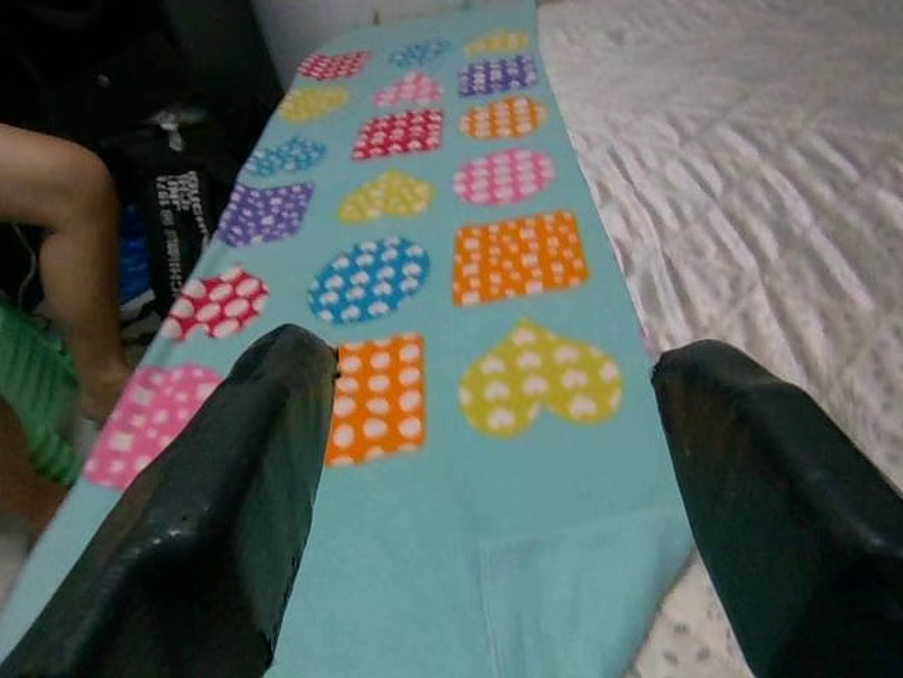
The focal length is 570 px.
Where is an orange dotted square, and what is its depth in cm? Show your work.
Pixel: (525, 254)
Edges: (455, 267), (582, 246)
Size in pixels = √((582 - 455)² + (267 - 246)²) = 129 px
Real size ≈ 13.4 cm
Depth = focal length × real size / size in pixels = 570 × 13.4 / 129 = 59.2 cm
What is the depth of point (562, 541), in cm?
36.5
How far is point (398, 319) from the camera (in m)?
0.565
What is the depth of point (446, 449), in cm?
43.5
